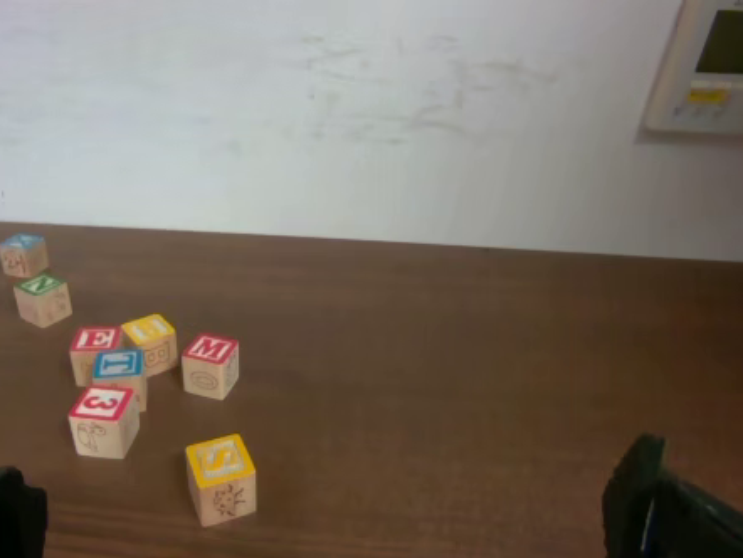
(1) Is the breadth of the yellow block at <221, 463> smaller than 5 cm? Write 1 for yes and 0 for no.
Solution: 1
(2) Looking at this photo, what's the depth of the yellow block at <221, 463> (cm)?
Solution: 28 cm
